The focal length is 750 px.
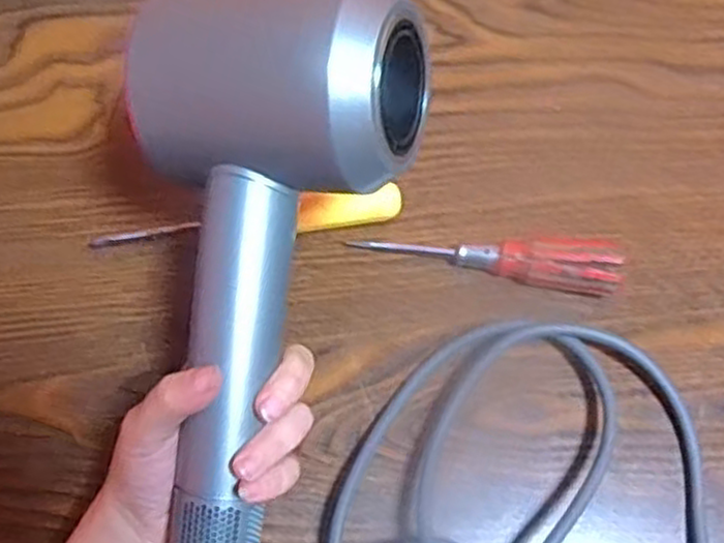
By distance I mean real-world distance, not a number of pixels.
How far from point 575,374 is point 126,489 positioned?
0.754ft

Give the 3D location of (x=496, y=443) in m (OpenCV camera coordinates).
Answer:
(0.068, 0.090, 0.376)

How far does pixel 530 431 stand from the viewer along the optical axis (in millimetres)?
379

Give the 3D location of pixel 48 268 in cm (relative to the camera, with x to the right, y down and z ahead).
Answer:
(-17.2, 0.1, 40.6)

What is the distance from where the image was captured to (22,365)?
1.268 feet

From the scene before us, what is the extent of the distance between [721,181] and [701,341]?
0.298ft

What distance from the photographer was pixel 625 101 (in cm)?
44.6

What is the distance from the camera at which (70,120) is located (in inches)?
17.02

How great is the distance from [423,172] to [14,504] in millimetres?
279

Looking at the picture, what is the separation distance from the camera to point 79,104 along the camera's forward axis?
17.11 inches

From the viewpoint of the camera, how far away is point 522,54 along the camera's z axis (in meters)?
0.460

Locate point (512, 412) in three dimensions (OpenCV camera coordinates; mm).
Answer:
(77, 75, 382)

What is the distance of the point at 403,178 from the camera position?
42.4 cm

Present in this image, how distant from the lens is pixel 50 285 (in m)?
0.402

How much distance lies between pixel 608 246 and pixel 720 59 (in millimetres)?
138

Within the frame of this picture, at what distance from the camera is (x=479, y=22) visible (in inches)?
18.36
